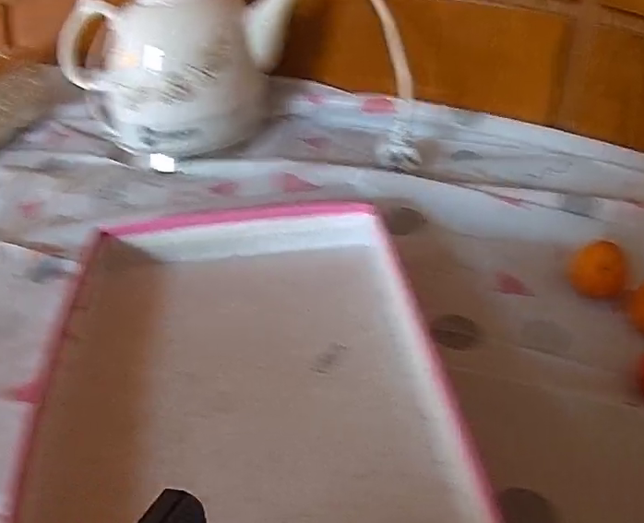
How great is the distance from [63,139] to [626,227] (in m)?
0.553

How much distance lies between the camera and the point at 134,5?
0.456 m

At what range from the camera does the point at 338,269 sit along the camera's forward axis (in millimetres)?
353

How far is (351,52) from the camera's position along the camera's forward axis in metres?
0.555

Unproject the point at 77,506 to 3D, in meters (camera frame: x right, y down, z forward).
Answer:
(-0.112, 0.102, 0.217)

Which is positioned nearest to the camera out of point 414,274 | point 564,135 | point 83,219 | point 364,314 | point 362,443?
point 362,443

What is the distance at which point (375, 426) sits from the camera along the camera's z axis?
0.829 ft

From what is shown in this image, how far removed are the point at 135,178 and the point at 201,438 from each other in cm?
29.1

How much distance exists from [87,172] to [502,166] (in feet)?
1.236

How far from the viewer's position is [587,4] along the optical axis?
0.448 m

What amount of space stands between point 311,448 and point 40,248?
0.273 metres

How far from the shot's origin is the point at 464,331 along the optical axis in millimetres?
310

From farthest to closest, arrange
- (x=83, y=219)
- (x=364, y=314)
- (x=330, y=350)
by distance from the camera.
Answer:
(x=83, y=219) > (x=364, y=314) > (x=330, y=350)

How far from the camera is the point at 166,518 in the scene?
9.2 centimetres

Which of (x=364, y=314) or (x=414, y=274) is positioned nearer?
(x=364, y=314)

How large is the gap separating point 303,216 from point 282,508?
196mm

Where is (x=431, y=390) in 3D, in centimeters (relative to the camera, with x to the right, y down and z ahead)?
(4.9, 5.9, 25.1)

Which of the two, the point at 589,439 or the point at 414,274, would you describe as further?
the point at 414,274

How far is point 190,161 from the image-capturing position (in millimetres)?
487

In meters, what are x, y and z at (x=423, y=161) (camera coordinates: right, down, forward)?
(0.089, -0.090, 0.497)

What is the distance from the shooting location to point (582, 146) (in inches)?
19.45

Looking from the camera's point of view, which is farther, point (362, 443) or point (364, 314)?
point (364, 314)

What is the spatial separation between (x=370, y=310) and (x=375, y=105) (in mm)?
287
